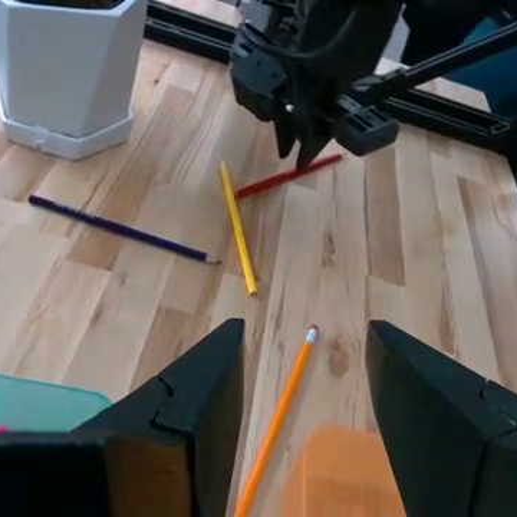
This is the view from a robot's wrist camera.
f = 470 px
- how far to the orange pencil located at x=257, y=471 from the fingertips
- 9.2 inches
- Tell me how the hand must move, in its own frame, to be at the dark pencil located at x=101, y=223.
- Left by 6.3 inches, down by 2.0 inches, forward by 11.6 inches
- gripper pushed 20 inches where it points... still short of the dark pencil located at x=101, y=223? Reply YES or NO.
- NO
